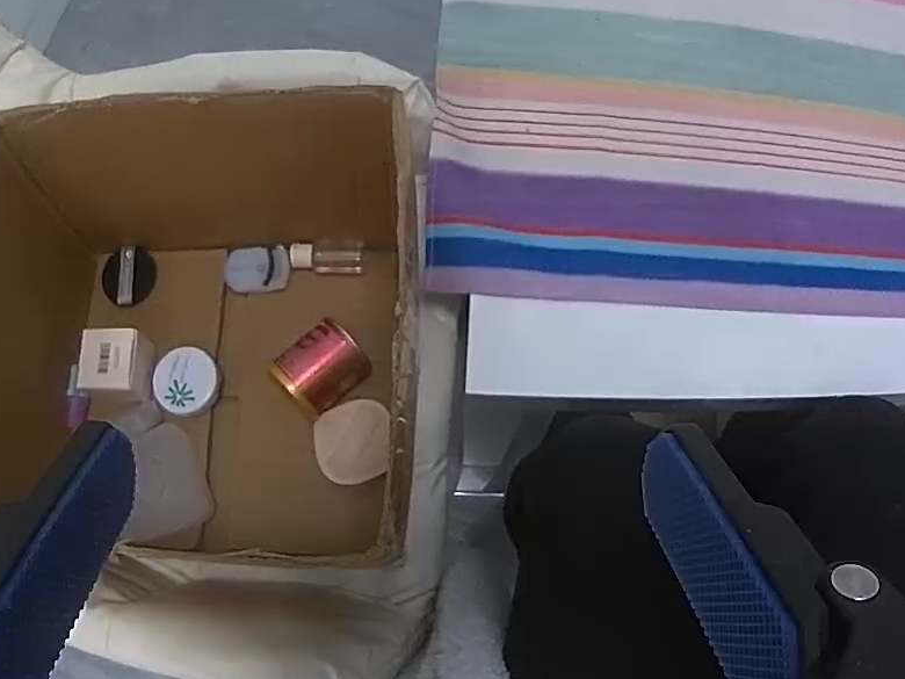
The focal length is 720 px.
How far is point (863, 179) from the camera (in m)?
0.559
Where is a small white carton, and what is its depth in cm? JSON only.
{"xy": [114, 359], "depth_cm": 53.4}
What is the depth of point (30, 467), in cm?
47.4
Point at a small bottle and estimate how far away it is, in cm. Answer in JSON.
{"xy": [328, 258], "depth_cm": 60.5}
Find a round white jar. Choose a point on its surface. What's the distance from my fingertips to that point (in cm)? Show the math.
Where the fingertips would meet: at (385, 429), depth ~ 13.1 cm
Round white jar: at (186, 382), depth ~ 54.5 cm
Ahead = object depth - fingertip depth = 54.5 - 13.1 = 41.4 cm
Right of the fingertips ~ -15.8 cm
Down from the fingertips ~ 7.5 cm
Straight-line distance = sqrt(ahead**2 + right**2 + down**2) = sqrt(41.4**2 + (-15.8)**2 + 7.5**2) = 44.9 cm
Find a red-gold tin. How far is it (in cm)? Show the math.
Pixel: (319, 368)
Edges: (289, 398), (354, 339)
Apparent size = sqrt((354 - 289)**2 + (398 - 339)**2) = 88 px
Actual size ~ 6.4 cm
Depth = focal length * actual size / apparent size = 720 * 6.4 / 88 = 52.4 cm
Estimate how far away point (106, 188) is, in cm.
52.8
